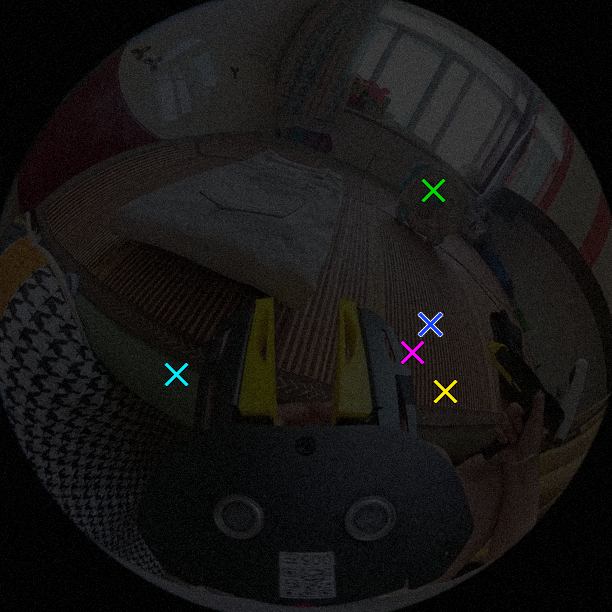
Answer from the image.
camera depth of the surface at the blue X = 14 in
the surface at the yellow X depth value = 11 in
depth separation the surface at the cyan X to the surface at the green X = 15 in
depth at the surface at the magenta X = 12 in
